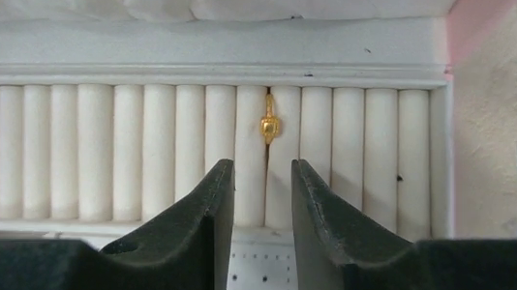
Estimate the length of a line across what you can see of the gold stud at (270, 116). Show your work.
Physical span ≈ 2.0 cm
Endpoints: (270, 94), (270, 143)
Span in the image = 143 - 94 = 49 px
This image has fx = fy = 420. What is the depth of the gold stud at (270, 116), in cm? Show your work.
Depth = focal length * physical span / span in the image = 420 * 2.0 / 49 = 17.1 cm
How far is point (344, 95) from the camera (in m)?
0.171
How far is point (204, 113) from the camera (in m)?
0.180
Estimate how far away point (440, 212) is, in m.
0.158
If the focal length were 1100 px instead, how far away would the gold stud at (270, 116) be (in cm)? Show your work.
Depth = focal length * physical span / span in the image = 1100 * 2.0 / 49 = 44.9 cm
